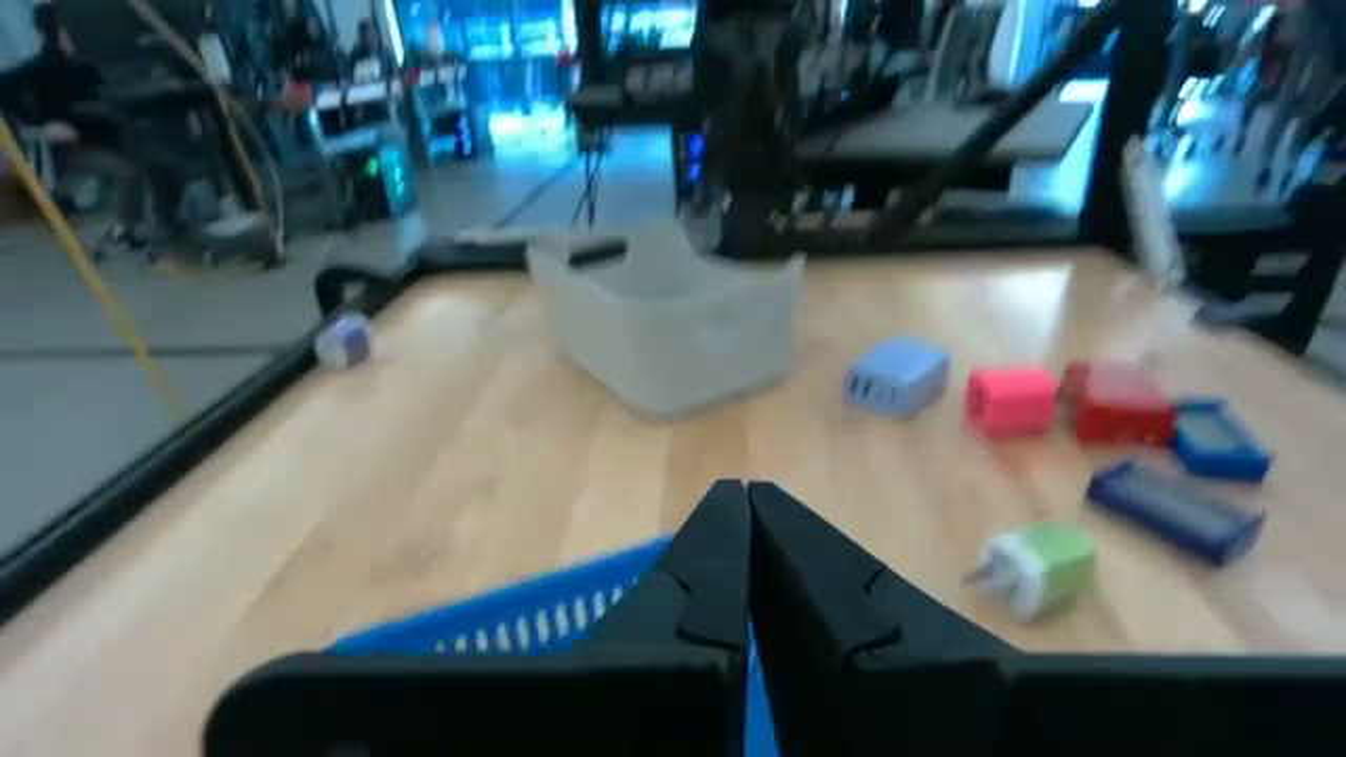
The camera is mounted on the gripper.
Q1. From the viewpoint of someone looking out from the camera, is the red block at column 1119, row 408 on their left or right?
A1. right

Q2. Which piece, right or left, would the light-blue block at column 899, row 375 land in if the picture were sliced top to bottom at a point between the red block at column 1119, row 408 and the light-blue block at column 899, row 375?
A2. left

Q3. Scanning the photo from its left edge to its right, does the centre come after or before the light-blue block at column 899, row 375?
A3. before

